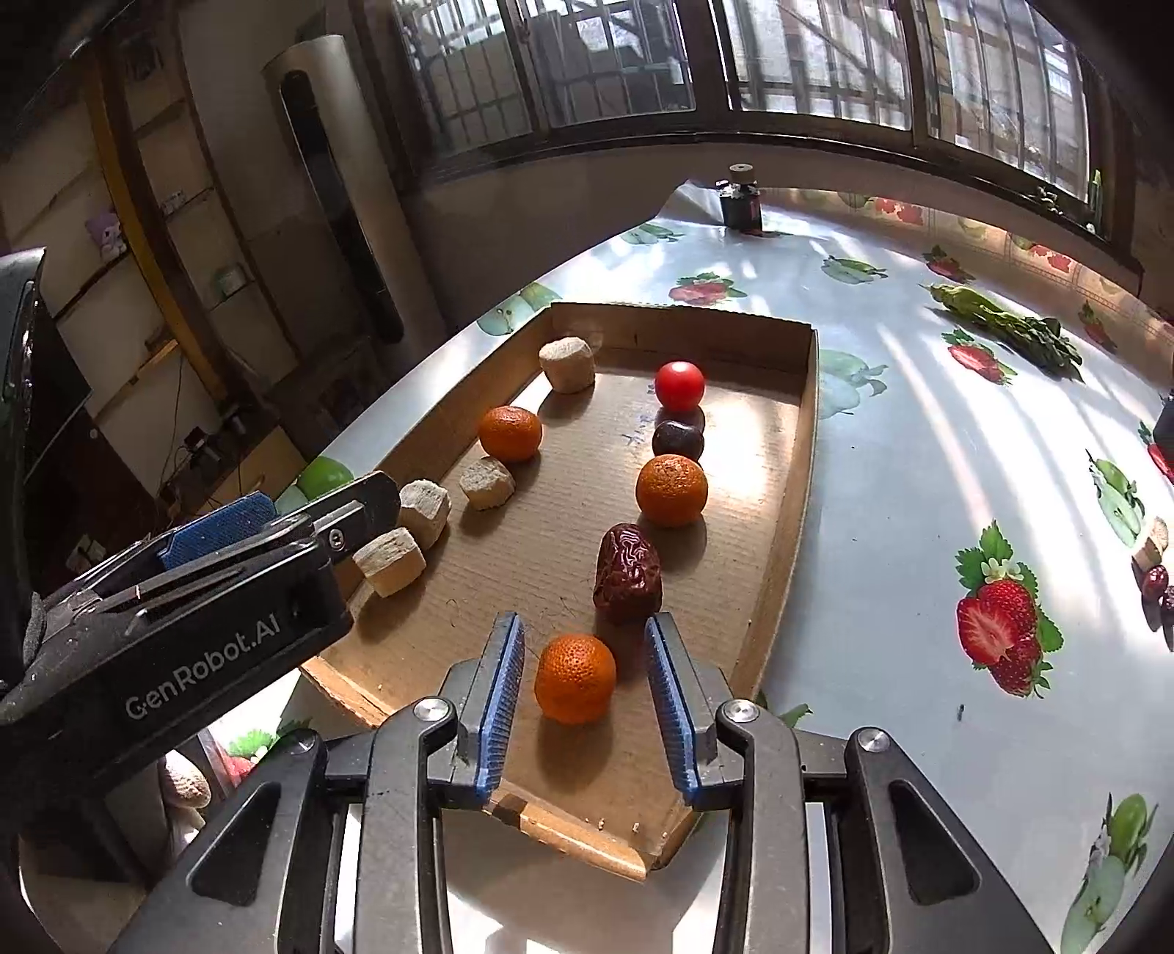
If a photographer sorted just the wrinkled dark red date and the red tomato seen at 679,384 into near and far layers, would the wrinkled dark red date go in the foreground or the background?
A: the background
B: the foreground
B
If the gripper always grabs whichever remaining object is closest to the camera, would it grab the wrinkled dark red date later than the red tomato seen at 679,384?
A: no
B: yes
A
